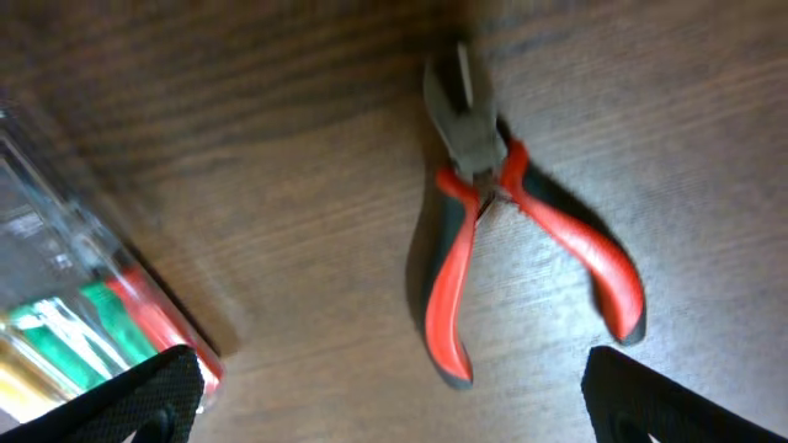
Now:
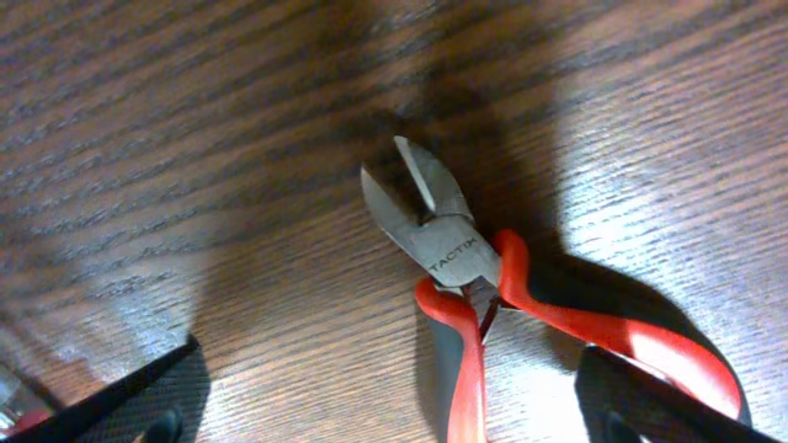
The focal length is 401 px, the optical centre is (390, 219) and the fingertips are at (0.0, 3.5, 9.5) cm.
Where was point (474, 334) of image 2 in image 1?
[474, 214]
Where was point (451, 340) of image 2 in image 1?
[456, 212]
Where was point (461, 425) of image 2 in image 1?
[443, 289]
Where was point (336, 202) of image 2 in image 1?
[379, 102]
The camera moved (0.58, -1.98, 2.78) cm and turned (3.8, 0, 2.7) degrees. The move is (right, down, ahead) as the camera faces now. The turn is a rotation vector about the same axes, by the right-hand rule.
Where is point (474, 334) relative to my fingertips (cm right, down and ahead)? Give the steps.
Match in image 1: (474, 214)
Lens distortion: small
With the camera's turn undone = (474, 214) rotated by (-3.8, 0, -2.7) degrees = (474, 237)
Parallax in y = 237 - 334 = -97 px
Pixels from centre = 237 - 219 = 18 px
Depth = (focal length · move down - pixels from centre · move ahead) / parallax = (401 · (-1.98) - 18 · 2.78) / (-97) = (-793.98 - 50.04) / (-97) = -844.02 / (-97) = 8.7 cm
Right of the camera = (x - centre x) · depth / focal length = (474 - 390) · 8.7 / 401 = 1.8 cm
Down from the camera = (y - centre y) · depth / focal length = (334 - 219) · 8.7 / 401 = 2.5 cm
From the fingertips = (right, down, depth) - fingertips = (1.8, 2.5, 8.7) - (0.0, 3.5, 9.5) = (1.8, -1.0, -0.8) cm
Is that point where the fingertips would close? maybe
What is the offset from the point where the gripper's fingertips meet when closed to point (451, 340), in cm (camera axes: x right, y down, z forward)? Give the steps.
Match in image 1: (456, 212)
Lens distortion: small
With the camera's turn undone = (456, 212) rotated by (-3.8, 0, -2.7) degrees = (456, 235)
Parallax in y = 235 - 340 = -105 px
Pixels from centre = 235 - 219 = 16 px
Depth = (focal length · move down - pixels from centre · move ahead) / parallax = (401 · (-1.98) - 16 · 2.78) / (-105) = (-793.98 - 44.48) / (-105) = -838.46 / (-105) = 8.0 cm
Right of the camera = (x - centre x) · depth / focal length = (451 - 390) · 8.0 / 401 = 1.2 cm
Down from the camera = (y - centre y) · depth / focal length = (340 - 219) · 8.0 / 401 = 2.4 cm
From the fingertips = (right, down, depth) - fingertips = (1.2, 2.4, 8.0) - (0.0, 3.5, 9.5) = (1.2, -1.1, -1.5) cm
Is that point where the fingertips would close? maybe
